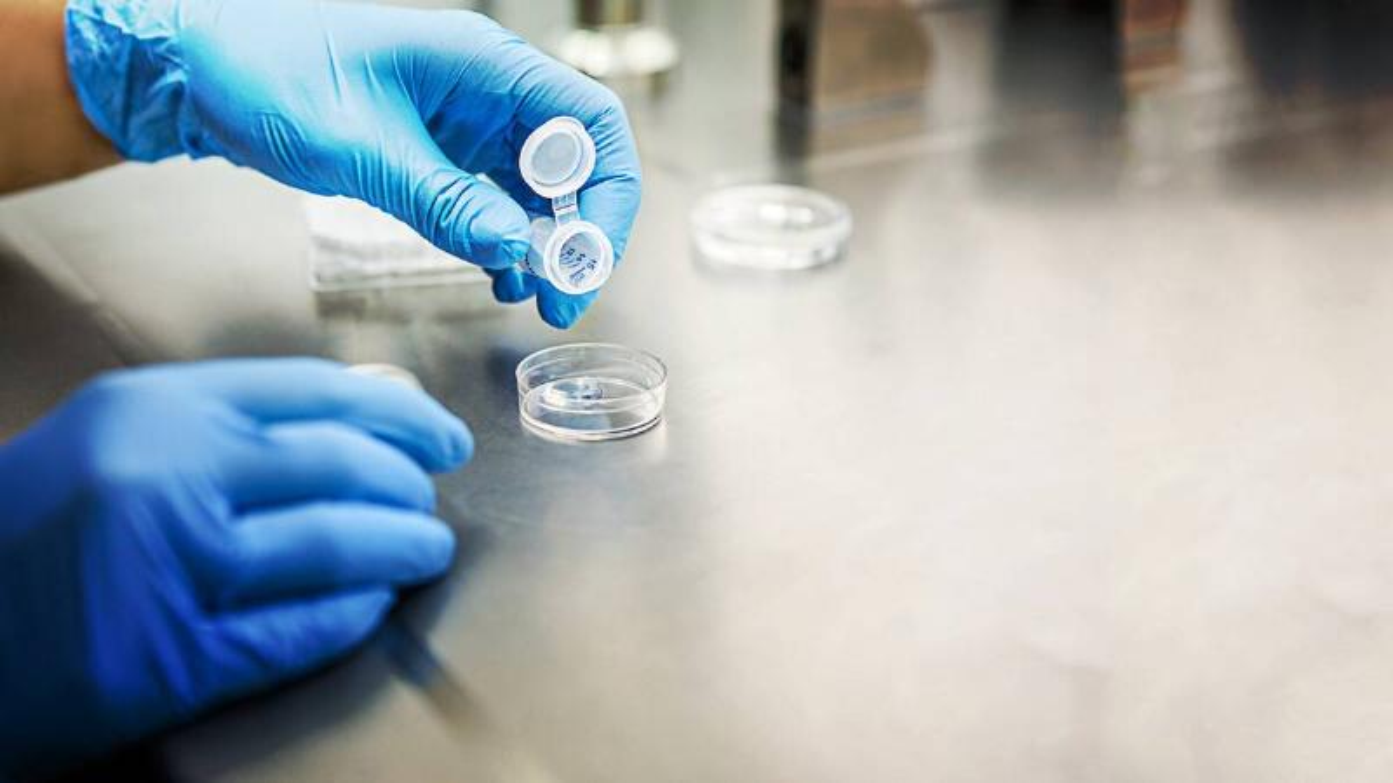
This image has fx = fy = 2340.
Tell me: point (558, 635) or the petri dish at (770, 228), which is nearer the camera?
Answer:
Point (558, 635) is closer.
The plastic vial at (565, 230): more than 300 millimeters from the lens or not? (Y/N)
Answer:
Y
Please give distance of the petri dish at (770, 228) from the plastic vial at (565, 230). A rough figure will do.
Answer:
Straight line: 10 centimeters.
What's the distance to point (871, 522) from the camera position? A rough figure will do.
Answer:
Somewhere near 51 centimeters.
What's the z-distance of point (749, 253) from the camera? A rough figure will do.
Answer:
Its depth is about 62 centimeters.
